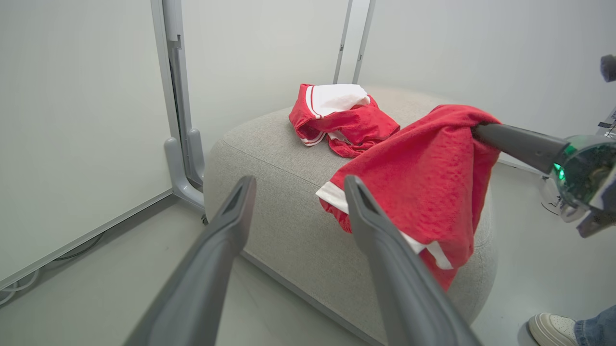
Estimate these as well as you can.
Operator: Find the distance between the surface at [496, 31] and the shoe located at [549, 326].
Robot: Around 112.9 cm.
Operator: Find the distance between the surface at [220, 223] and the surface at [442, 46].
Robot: Around 142.0 cm.
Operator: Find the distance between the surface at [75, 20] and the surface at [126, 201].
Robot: Around 41.5 cm.
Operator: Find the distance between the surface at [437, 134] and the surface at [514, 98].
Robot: Around 124.4 cm.
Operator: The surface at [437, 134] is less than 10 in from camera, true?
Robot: yes
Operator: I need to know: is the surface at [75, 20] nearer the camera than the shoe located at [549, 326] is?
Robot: yes
